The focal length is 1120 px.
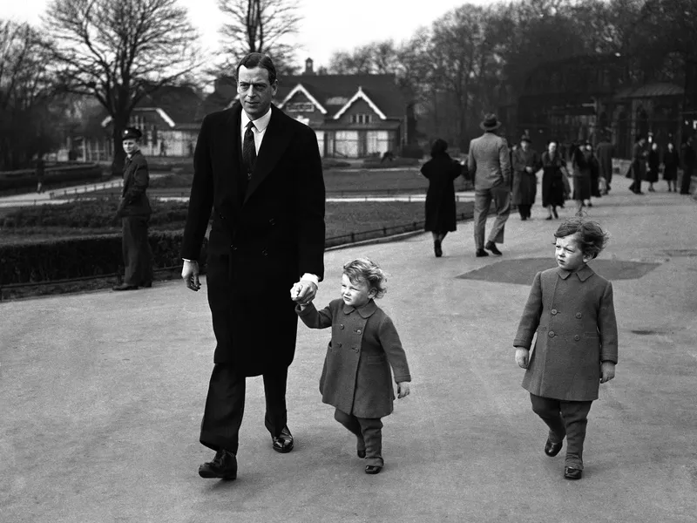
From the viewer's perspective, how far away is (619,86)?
5753 centimetres

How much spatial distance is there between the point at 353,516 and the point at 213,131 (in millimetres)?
1994

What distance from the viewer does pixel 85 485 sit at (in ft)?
17.4

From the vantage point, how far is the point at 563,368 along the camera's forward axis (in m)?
5.54

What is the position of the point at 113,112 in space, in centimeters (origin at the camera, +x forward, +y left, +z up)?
(6378, 1334, 844)

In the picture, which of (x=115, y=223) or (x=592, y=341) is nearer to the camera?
(x=592, y=341)

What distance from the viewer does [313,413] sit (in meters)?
6.71

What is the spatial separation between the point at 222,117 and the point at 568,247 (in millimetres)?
1836

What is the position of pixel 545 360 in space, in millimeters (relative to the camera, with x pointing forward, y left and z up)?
(5602, -984, -493)

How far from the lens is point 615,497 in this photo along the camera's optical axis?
16.8 ft

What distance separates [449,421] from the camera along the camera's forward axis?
21.4ft

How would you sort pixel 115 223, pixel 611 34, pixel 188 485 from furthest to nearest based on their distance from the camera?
1. pixel 611 34
2. pixel 115 223
3. pixel 188 485

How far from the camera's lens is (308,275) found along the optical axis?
5.34 m

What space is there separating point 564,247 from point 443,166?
32.0ft

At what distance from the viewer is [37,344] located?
8.99 metres

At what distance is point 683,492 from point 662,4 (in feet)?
95.1

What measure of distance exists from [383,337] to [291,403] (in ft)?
5.33

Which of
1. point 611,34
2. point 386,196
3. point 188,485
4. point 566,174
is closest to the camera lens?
point 188,485

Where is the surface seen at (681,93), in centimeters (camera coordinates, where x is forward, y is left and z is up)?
(4538, -1347, 678)

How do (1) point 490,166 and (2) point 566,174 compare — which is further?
(2) point 566,174

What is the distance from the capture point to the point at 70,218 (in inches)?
912

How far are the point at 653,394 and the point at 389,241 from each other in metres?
11.2

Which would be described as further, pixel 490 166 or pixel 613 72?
pixel 613 72
